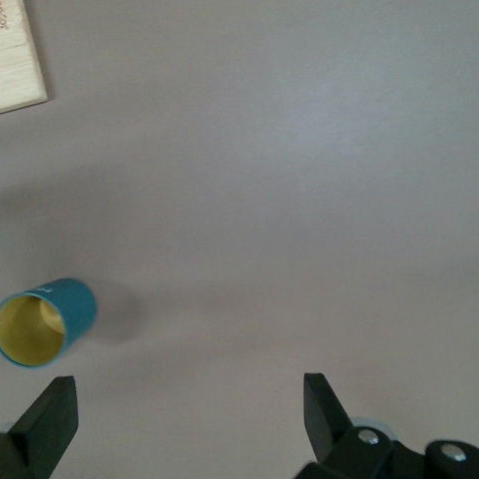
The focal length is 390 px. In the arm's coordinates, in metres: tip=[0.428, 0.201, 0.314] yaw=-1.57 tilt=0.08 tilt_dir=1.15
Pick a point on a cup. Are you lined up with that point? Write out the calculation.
Cup: at (44, 321)
Spot straight below the gripper: (222, 267)
Gap right in the image ≈ -0.220 m
Gap up in the image ≈ -0.064 m
Image right, in the arm's axes = (cos(yaw), sin(yaw)) = (cos(-1.57), sin(-1.57)) = (0.001, -1.000)
Image up, in the arm's axes = (-sin(yaw), cos(yaw)) = (1.000, 0.001)
Move = gap right * image right + gap up * image up = -0.220 * (0.001, -1.000) + (-0.064) * (1.000, 0.001) = (-0.064, 0.220) m
Goal = tip + move = (0.428, 0.201) + (-0.064, 0.220) = (0.364, 0.421) m
Length of the move = sqrt((-0.064)^2 + 0.220^2) = 0.229 m
Lined up (within 0.02 m)? 0.229 >= 0.02, so no
